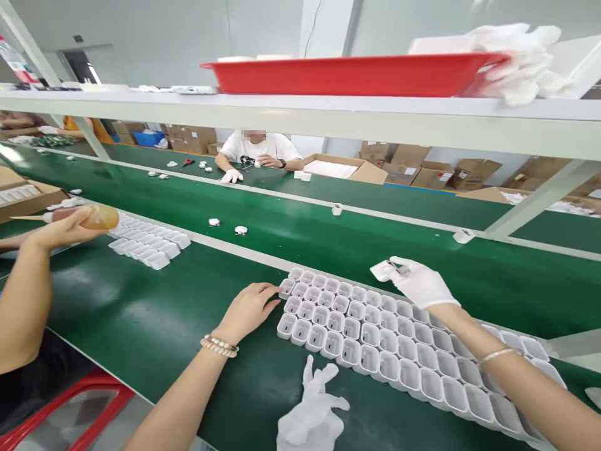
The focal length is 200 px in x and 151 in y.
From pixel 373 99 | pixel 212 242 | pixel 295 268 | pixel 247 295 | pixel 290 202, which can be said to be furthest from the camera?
pixel 290 202

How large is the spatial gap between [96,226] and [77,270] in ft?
0.998

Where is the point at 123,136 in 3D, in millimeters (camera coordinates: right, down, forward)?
(-4844, -3230, 4890)

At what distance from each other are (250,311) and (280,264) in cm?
20.1

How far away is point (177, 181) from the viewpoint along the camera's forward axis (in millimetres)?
1015

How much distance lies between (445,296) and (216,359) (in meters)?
0.379

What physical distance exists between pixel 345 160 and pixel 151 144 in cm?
557.0

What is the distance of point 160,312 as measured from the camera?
47.9 centimetres

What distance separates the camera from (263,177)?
112.5 cm

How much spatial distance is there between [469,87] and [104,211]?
0.649m

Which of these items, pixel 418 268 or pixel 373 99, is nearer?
pixel 373 99

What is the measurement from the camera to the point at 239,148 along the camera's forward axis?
1.218 meters

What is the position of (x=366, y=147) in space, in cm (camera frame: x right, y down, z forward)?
(84.7, -136.2, 278.7)

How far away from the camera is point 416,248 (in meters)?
0.713

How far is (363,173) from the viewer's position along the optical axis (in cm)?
136.3

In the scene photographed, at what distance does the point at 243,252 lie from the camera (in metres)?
0.540

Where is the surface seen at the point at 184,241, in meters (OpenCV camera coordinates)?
(-0.341, 0.063, 0.546)

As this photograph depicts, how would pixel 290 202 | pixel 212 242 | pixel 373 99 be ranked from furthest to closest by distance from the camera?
pixel 290 202 → pixel 212 242 → pixel 373 99

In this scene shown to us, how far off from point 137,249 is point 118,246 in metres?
0.068

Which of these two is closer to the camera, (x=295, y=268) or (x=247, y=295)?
(x=247, y=295)

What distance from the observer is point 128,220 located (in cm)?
59.1

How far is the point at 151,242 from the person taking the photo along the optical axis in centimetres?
51.4

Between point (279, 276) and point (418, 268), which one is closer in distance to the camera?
point (418, 268)
